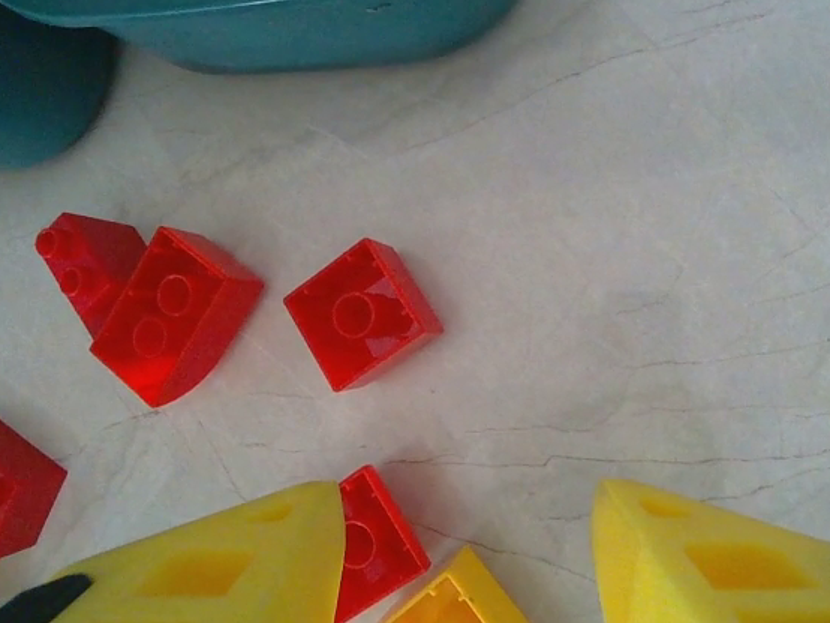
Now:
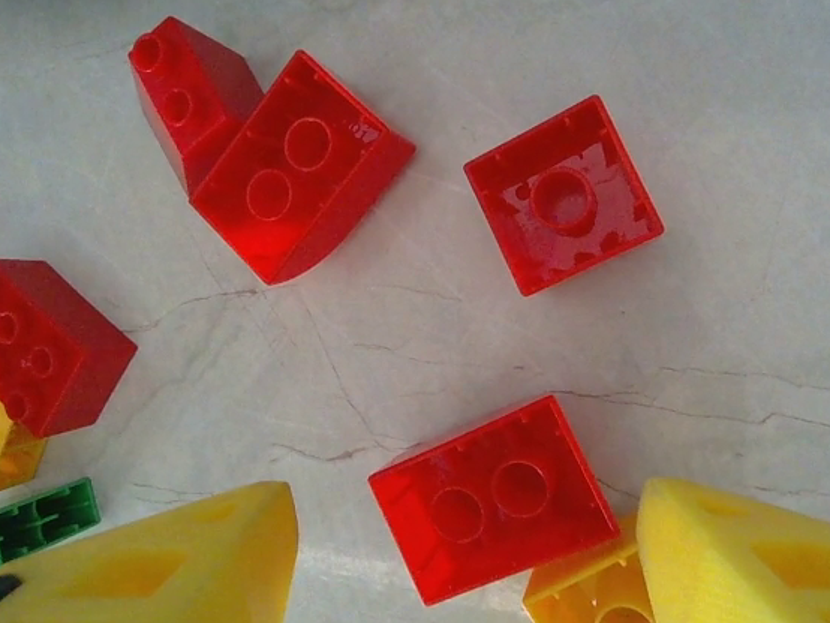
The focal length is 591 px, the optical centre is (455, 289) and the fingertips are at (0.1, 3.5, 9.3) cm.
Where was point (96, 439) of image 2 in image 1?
[37, 559]
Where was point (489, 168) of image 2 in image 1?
[301, 299]
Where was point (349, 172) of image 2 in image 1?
[204, 314]
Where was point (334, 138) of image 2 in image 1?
[193, 288]
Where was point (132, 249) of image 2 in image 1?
[58, 390]
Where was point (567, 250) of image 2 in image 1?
[365, 353]
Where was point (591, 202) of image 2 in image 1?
[375, 316]
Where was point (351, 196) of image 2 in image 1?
[211, 330]
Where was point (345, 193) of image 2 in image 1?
[204, 329]
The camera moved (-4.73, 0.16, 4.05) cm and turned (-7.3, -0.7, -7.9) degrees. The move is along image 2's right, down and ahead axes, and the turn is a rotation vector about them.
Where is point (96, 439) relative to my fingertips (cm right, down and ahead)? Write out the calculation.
Same point in image 1: (37, 559)
Lens distortion: small
Corrected for the turn = (37, 559) rotated by (7.3, 0.7, 7.9) degrees = (38, 416)
Parallax in x = 38 − 96 = -58 px
Pixels from centre = 38 − 455 = -417 px
Depth = (focal length × move right − pixels from centre × move ahead) ÷ parallax = (591 × (-4.73) − (-417) × 4.05) ÷ (-58) = (-2795.43 − (-1688.85)) ÷ (-58) = -1106.58 ÷ (-58) = 19.1 cm
Right of the camera ≈ -11.8 cm
Down from the camera ≈ 4.9 cm
Offset = (right, down, depth) − fingertips = (-11.8, 4.9, 19.1) − (0.1, 3.5, 9.3) = (-11.9, 1.4, 9.8) cm
Between the fingers? no
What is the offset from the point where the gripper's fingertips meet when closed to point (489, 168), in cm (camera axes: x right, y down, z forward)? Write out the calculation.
Same point in image 1: (301, 299)
Lens distortion: small
Corrected for the turn = (301, 299) rotated by (7.3, 0.7, 7.9) degrees = (313, 203)
Parallax in x = 313 − 489 = -176 px
Pixels from centre = 313 − 455 = -142 px
Depth = (focal length × move right − pixels from centre × move ahead) ÷ parallax = (591 × (-4.73) − (-142) × 4.05) ÷ (-176) = (-2795.43 − (-575.1)) ÷ (-176) = -2220.33 ÷ (-176) = 12.6 cm
Right of the camera = (x − centre x) × depth ÷ focal length = (489 − 455) × 12.6 ÷ 591 = 0.7 cm
Down from the camera = (y − centre y) × depth ÷ focal length = (168 − 289) × 12.6 ÷ 591 = -2.6 cm
Offset = (right, down, depth) − fingertips = (0.7, -2.6, 12.6) − (0.1, 3.5, 9.3) = (0.6, -6.1, 3.3) cm
Between the fingers? no
